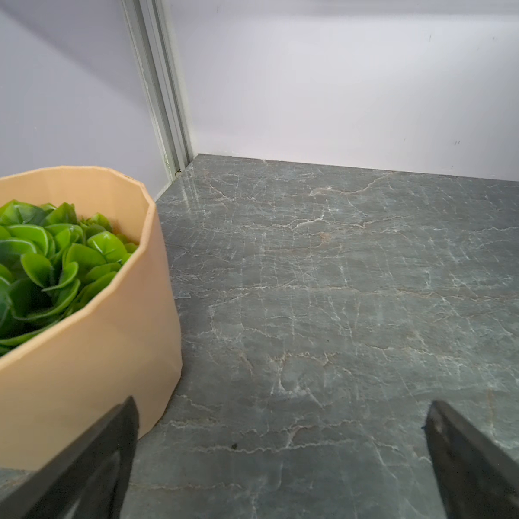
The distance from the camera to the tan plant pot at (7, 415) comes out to ten centimetres.
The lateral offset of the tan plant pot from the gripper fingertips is nine centimetres left.
